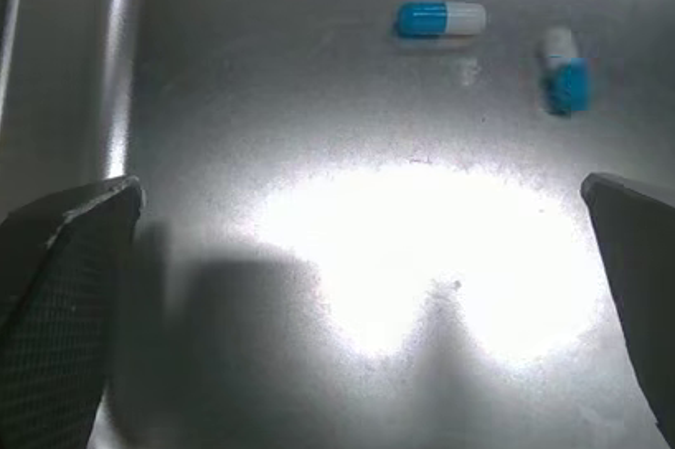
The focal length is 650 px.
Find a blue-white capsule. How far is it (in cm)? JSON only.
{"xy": [439, 18], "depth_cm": 14.9}
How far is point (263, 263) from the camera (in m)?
0.136
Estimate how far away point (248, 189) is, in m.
0.140
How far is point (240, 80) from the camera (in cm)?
14.6
